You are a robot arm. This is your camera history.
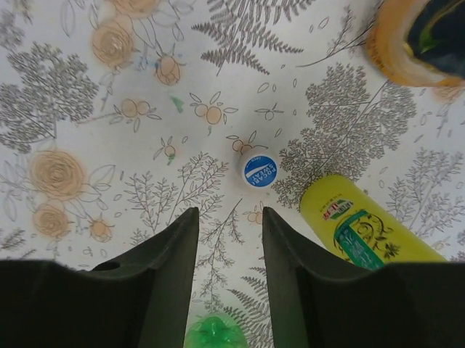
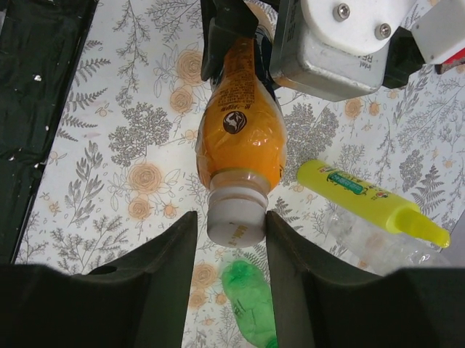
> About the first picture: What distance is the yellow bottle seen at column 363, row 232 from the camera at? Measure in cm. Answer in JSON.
{"answer_cm": 16.2}
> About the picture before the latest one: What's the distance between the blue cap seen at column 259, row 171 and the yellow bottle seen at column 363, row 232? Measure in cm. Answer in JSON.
{"answer_cm": 8.3}
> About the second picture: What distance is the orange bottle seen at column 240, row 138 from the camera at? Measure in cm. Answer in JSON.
{"answer_cm": 14.8}
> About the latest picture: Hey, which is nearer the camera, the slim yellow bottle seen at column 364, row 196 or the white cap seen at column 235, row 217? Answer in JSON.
{"answer": "white cap"}
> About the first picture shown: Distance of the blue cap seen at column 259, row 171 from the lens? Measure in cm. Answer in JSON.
{"answer_cm": 21.2}
